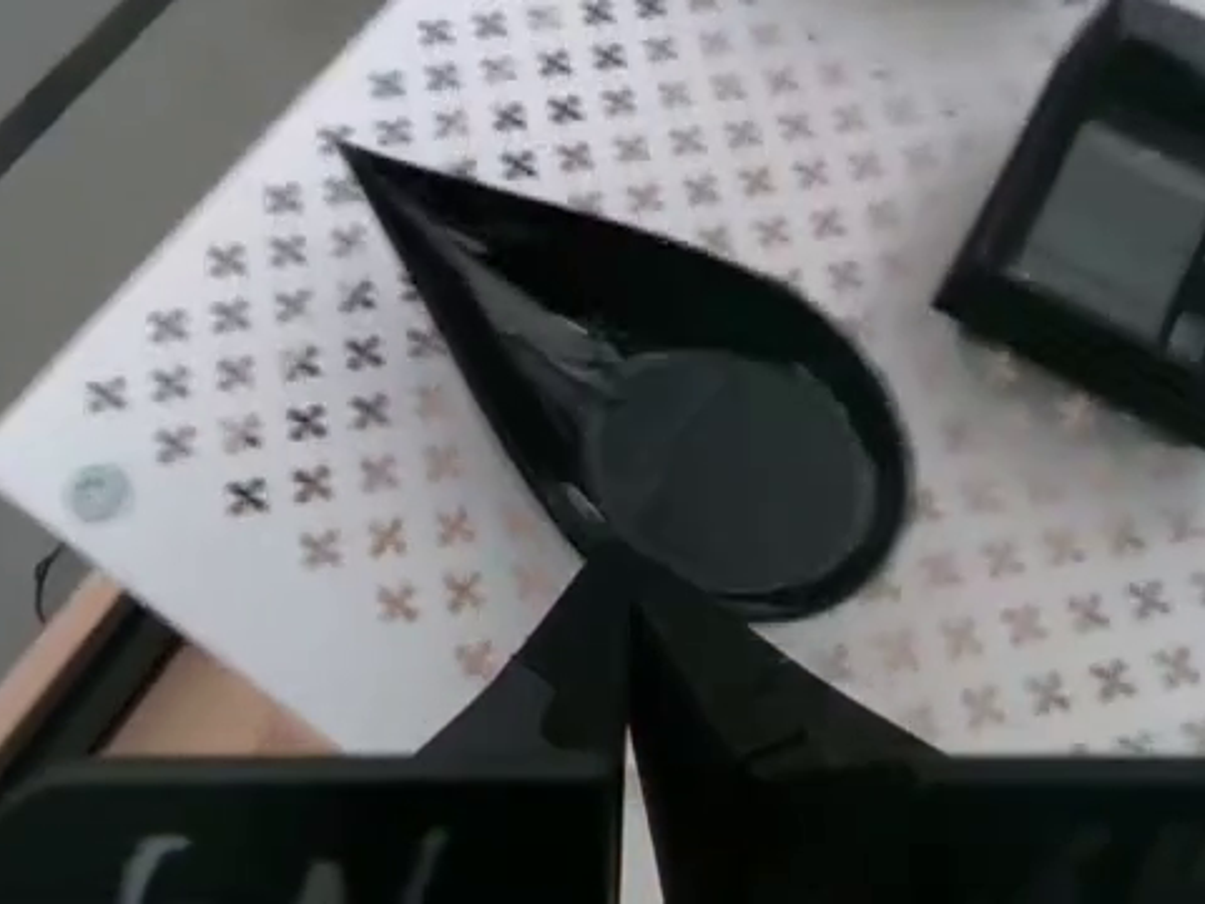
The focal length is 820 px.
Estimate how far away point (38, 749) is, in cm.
23.8
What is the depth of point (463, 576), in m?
0.127
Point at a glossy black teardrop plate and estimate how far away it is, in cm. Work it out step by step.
Location: (684, 400)
Edge pixels: (550, 516), (661, 238)
Span in the image = sqrt((661 - 550)^2 + (516 - 238)^2) = 299 px
Physical span: about 4.6 cm
Depth = focal length * physical span / span in the image = 820 * 4.6 / 299 = 12.6 cm
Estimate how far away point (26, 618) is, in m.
1.047
